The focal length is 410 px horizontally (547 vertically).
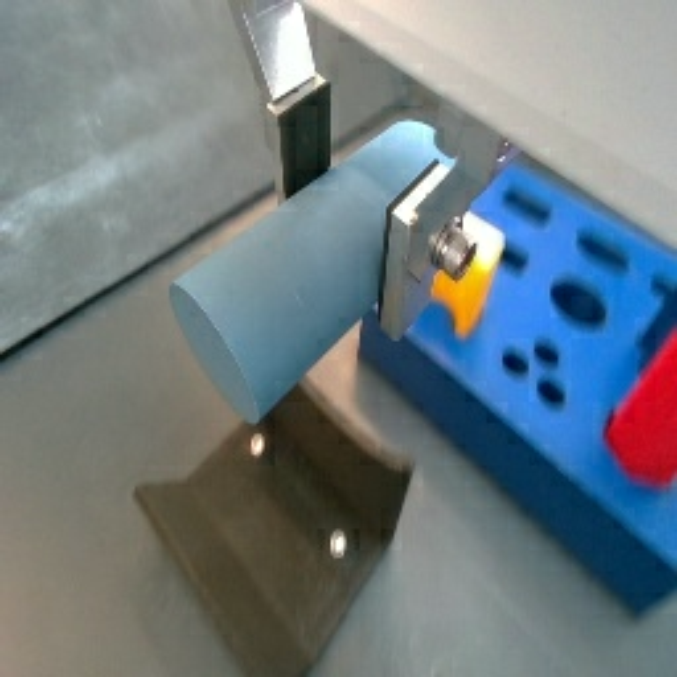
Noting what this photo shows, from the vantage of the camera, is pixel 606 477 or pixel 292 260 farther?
pixel 606 477

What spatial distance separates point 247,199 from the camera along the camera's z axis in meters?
0.445

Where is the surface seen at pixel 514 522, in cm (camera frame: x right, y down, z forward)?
(12.5, 9.4, 27.9)

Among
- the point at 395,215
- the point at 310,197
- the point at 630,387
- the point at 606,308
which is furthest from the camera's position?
the point at 606,308

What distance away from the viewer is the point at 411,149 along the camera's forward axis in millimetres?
146

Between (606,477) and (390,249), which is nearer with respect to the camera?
(390,249)

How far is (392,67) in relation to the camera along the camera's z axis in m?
0.584

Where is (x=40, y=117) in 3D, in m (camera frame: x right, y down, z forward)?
(-0.247, -0.141, 0.348)

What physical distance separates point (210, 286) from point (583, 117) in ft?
0.285

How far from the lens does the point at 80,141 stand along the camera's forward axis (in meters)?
0.362

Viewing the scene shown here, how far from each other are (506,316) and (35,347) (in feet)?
1.230

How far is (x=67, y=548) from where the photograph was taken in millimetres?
255

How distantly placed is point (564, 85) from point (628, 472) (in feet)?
0.820

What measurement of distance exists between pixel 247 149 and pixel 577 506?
39.0 cm

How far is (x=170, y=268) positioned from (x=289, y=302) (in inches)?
12.38

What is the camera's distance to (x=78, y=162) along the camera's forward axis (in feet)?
1.179

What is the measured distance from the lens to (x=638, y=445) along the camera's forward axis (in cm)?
23.7

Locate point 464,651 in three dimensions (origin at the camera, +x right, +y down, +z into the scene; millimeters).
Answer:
(77, 136, 237)

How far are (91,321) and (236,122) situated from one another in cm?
21.5

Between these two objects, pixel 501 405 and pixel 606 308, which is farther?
pixel 606 308

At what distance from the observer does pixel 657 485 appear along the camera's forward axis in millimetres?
242

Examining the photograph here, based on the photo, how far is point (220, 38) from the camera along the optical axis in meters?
0.443

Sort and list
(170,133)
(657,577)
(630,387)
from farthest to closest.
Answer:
(170,133)
(630,387)
(657,577)
